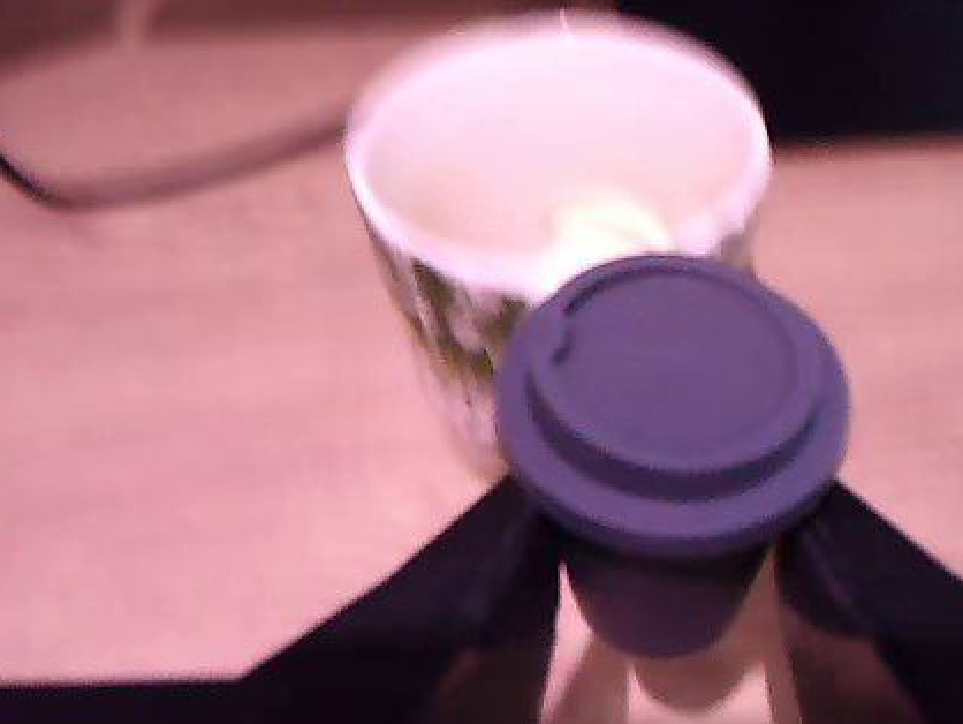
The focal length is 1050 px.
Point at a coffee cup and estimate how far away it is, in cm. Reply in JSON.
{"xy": [558, 194], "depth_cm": 25.9}
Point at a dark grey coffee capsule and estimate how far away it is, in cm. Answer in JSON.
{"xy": [676, 400], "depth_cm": 10.1}
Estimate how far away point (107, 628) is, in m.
0.214
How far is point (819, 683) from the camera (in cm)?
10.5
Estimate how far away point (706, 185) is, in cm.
23.4
